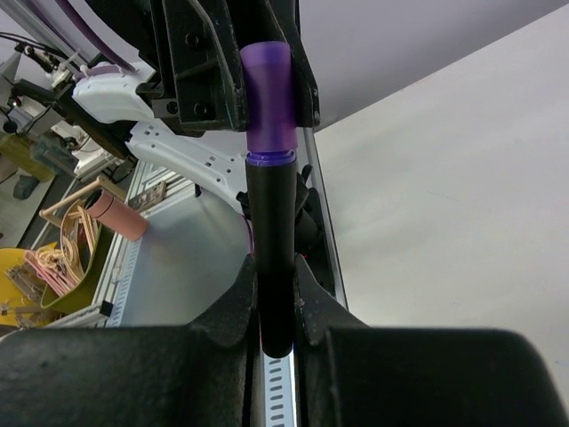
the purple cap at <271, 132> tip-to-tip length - 0.029 m.
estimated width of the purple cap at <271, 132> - 0.013 m.
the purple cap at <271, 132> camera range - 0.099 m.
